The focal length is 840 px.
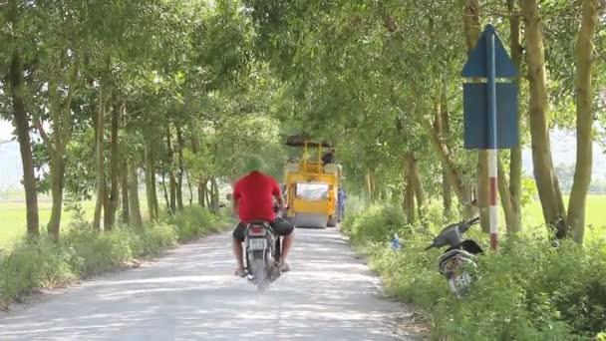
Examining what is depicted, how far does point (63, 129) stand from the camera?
18656mm

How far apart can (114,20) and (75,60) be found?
6991 millimetres

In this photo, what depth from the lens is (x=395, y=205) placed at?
98.9ft

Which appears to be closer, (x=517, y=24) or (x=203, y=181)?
(x=517, y=24)

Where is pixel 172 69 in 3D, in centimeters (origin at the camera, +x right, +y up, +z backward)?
(-270, 210, -1742)

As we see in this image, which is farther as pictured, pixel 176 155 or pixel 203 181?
pixel 203 181

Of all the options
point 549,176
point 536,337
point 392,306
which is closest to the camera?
point 536,337

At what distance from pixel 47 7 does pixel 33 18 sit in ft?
1.35

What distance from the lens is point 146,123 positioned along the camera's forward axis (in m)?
25.8

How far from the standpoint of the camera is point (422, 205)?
23281mm

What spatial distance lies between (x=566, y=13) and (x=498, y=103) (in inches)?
157

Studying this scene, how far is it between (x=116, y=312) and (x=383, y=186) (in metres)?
28.8

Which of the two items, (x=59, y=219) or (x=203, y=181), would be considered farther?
(x=203, y=181)

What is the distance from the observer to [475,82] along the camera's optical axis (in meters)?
8.90

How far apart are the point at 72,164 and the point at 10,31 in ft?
45.8

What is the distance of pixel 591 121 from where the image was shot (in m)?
9.70

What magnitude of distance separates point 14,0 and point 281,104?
17.2 meters

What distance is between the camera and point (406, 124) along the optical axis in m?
21.9

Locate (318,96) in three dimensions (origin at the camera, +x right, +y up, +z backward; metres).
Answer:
(0.38, 1.82, -20.59)

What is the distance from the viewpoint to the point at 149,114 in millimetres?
25000

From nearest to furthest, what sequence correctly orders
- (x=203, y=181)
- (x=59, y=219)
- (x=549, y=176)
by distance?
(x=549, y=176) → (x=59, y=219) → (x=203, y=181)

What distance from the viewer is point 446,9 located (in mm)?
11578

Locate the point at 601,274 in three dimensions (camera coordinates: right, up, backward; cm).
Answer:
(278, -97, -782)
